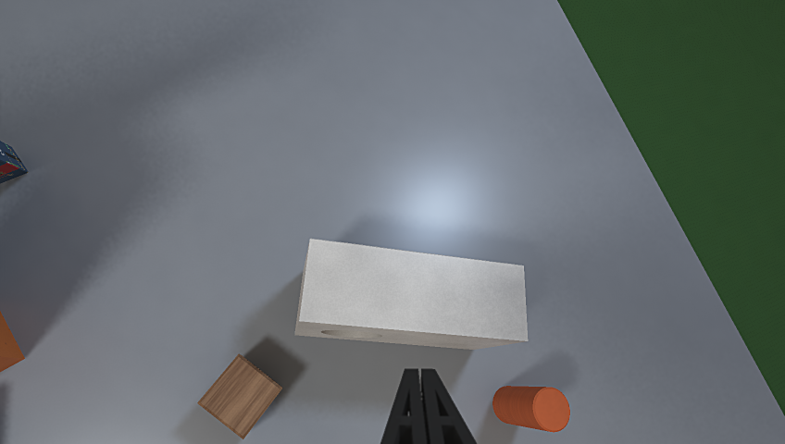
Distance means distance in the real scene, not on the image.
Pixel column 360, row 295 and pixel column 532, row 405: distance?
11.8 cm.
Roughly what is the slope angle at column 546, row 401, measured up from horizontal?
0°.
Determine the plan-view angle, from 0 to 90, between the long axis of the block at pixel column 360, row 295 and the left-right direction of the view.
3°.
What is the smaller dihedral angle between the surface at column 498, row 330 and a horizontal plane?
0°.
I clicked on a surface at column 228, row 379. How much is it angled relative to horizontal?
1°.
